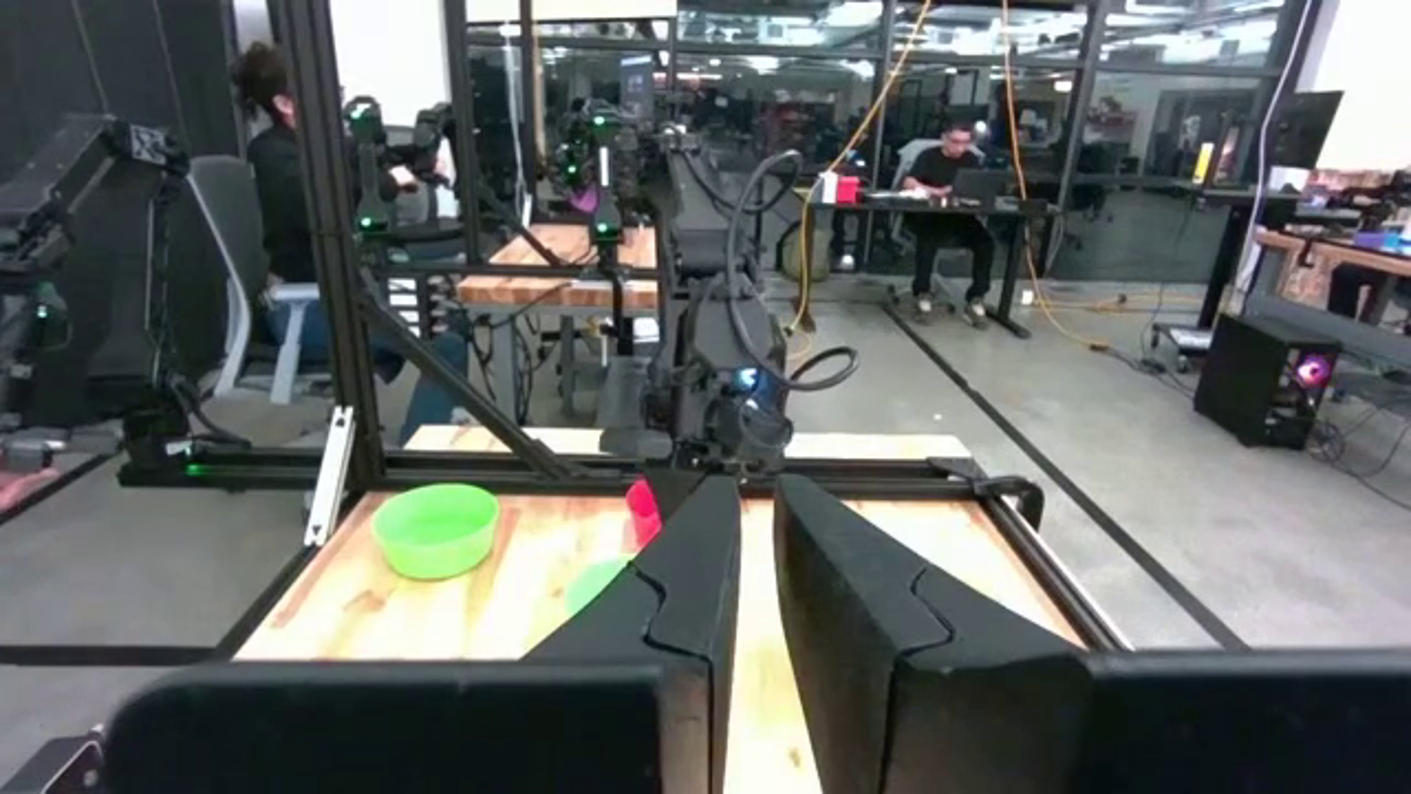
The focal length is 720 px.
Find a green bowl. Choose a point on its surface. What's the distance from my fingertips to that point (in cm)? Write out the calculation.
Where the fingertips would meet: pixel (772, 519), depth ≈ 10.9 cm
Green bowl: pixel (433, 526), depth ≈ 71.9 cm
Forward = object depth - fingertip depth = 71.9 - 10.9 = 61.0 cm
Right of the fingertips ≈ -28.2 cm
Down from the fingertips ≈ 11.0 cm
Straight-line distance = √(forward² + right² + down²) = √(61.0² + (-28.2)² + 11.0²) = 68.1 cm
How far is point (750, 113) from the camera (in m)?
3.751
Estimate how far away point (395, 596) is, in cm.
62.5
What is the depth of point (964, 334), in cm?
381.0
